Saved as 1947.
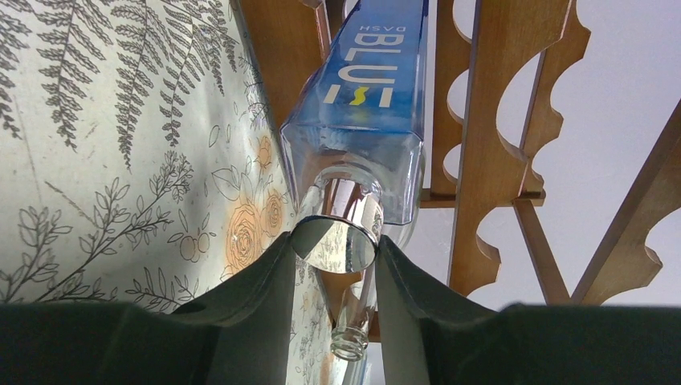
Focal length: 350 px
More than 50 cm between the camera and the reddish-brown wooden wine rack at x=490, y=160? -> no
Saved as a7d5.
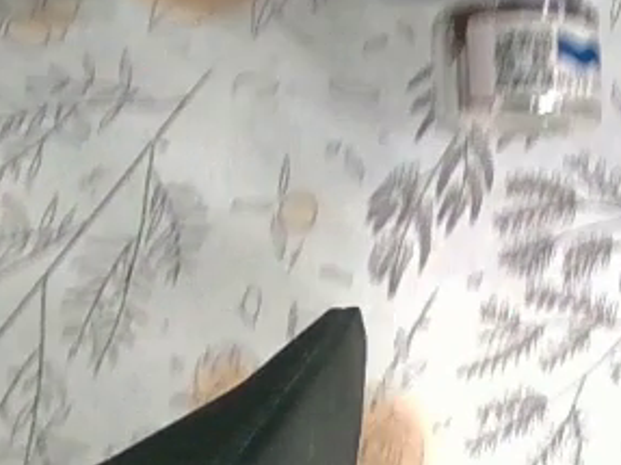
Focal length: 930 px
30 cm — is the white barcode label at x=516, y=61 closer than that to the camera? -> yes
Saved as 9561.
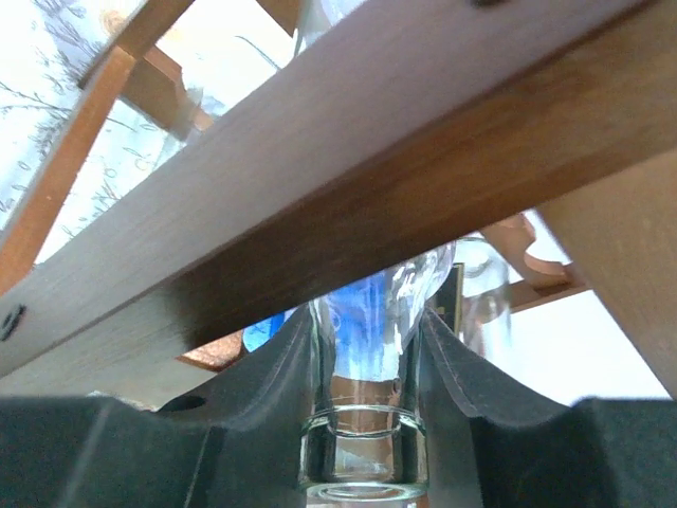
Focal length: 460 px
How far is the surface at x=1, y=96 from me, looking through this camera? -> 23.7 cm
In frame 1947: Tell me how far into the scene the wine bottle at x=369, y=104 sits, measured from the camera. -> 14.9 cm
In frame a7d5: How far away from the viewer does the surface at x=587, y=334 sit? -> 24.3 cm
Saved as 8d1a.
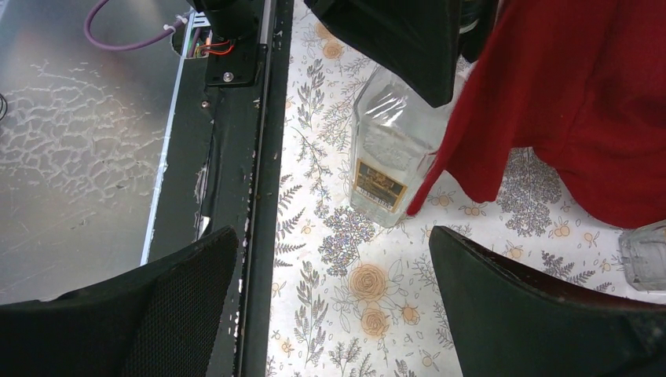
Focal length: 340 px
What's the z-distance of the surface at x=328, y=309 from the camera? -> 37.0 cm
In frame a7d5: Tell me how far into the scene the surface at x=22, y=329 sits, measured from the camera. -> 23.7 cm
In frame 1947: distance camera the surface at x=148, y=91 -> 11.2 cm
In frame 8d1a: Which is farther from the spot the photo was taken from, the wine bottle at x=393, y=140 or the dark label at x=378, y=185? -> the dark label
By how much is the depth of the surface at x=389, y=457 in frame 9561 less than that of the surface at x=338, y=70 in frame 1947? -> 6.4 cm
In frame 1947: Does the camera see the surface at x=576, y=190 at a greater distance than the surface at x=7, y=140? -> yes
